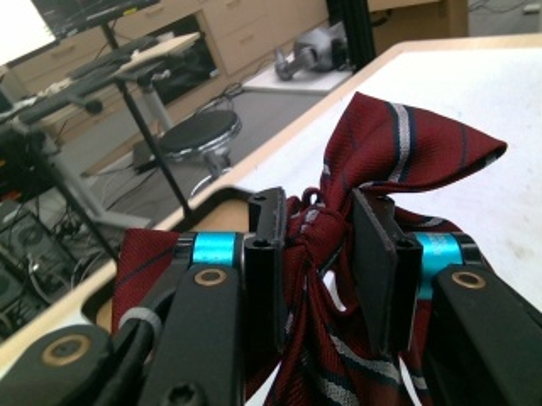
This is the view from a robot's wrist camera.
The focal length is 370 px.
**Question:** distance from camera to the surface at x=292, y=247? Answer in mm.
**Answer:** Roughly 97 millimetres.

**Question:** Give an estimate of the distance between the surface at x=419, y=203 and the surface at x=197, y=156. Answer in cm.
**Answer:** Roughly 100.4 centimetres.

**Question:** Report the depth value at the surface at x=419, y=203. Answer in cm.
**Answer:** Roughly 35.1 centimetres.

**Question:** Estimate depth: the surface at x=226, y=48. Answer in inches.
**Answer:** Roughly 111.0 inches.

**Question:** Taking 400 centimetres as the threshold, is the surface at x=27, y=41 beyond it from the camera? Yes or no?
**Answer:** No.

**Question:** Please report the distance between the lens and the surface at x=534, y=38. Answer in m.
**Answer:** Roughly 0.552 metres.

